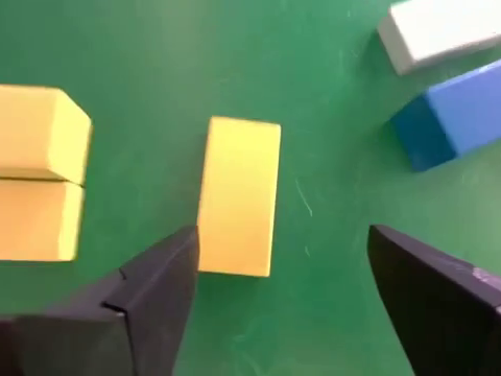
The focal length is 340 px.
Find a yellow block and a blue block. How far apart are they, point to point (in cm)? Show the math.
Yellow block: pixel (237, 200), depth ≈ 12.1 cm
Blue block: pixel (493, 100), depth ≈ 13.1 cm
Difference in the image plane ≈ 10.6 cm
Depth difference = 13.1 - 12.1 = 1.0 cm
Distance = √(difference in the image plane² + depth difference²) = √(10.6² + 1.0²) = 10.6 cm
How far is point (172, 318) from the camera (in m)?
0.080
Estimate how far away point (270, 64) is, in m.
0.155
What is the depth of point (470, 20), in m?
0.155
